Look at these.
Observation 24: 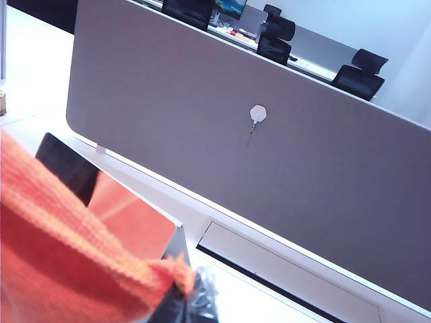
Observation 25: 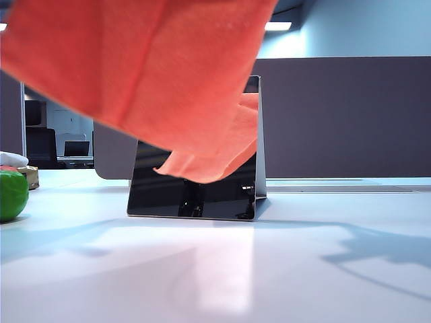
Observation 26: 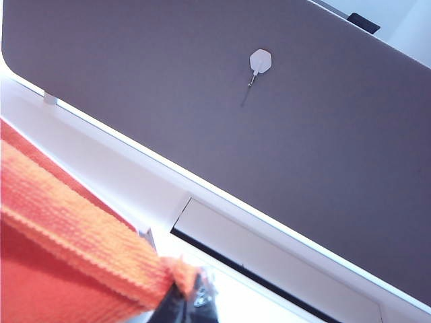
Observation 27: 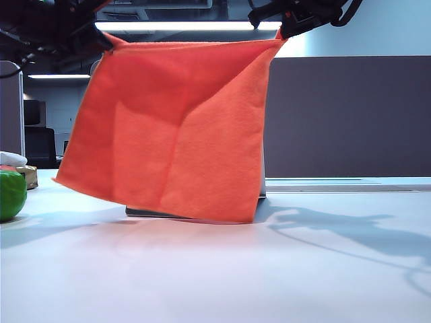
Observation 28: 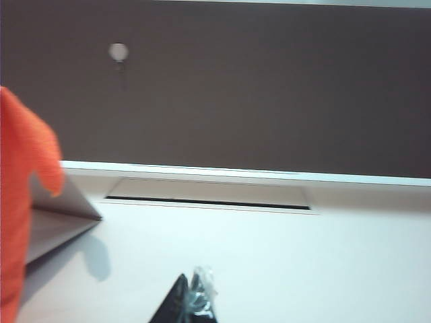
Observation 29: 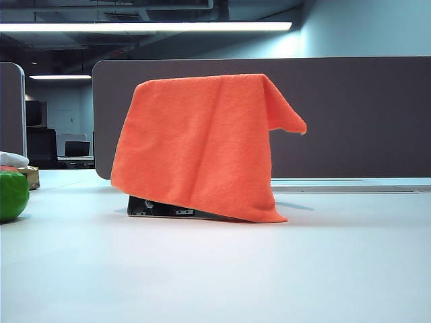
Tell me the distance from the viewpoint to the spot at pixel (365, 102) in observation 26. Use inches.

16.3

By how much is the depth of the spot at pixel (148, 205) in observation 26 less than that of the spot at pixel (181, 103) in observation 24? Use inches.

5.1

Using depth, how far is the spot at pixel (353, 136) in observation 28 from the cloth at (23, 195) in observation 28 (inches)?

22.3

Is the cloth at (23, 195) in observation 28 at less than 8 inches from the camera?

No

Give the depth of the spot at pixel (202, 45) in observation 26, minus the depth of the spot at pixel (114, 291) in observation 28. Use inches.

3.7

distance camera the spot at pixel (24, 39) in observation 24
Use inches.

46.6

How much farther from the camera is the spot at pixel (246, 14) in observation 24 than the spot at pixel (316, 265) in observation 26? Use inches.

123.8

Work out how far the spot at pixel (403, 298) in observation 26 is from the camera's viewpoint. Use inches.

22.0

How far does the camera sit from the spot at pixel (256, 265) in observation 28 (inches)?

15.6

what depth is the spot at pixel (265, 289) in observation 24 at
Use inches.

21.5

